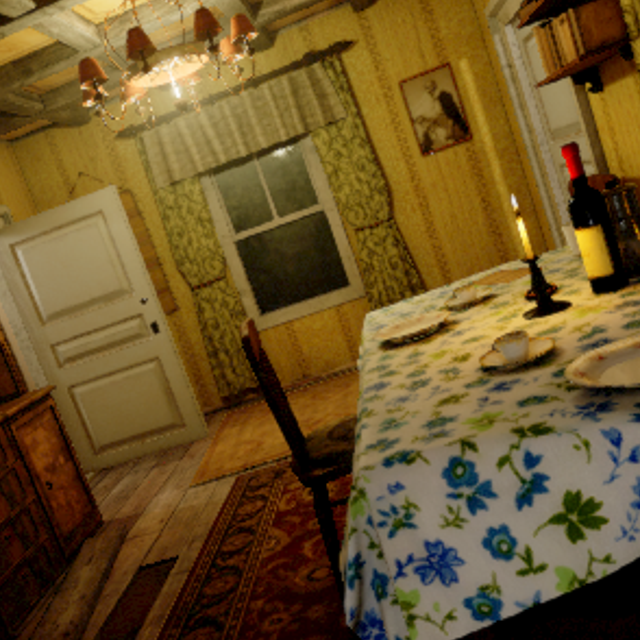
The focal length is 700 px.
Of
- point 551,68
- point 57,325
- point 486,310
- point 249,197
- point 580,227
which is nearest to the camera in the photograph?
point 580,227

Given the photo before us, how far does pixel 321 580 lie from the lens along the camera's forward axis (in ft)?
9.29

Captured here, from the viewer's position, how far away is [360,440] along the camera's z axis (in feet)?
5.45

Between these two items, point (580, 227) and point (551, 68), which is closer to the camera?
point (580, 227)

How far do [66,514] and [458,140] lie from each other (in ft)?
13.5

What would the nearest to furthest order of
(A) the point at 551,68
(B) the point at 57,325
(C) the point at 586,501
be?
(C) the point at 586,501, (A) the point at 551,68, (B) the point at 57,325

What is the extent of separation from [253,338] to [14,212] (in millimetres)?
4093

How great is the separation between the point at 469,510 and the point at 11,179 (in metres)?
5.62

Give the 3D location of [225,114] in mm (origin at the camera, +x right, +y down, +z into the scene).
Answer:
(-797, -1698, 5731)

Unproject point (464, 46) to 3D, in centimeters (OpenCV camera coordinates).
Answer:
(114, -219, 567)

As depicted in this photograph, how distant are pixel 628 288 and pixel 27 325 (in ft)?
15.3

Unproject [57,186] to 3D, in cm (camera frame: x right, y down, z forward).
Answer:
(-236, -119, 611)

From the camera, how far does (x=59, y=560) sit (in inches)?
151

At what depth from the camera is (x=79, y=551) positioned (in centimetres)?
394

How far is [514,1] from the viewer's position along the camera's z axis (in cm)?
444

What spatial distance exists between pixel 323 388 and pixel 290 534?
2550 millimetres

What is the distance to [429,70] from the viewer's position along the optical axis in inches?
224

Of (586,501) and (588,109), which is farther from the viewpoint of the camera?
(588,109)

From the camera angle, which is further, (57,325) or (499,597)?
(57,325)

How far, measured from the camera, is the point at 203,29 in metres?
3.40

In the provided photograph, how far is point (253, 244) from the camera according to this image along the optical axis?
617 cm

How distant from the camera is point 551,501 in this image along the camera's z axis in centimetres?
134

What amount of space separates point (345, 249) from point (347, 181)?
1.89 feet
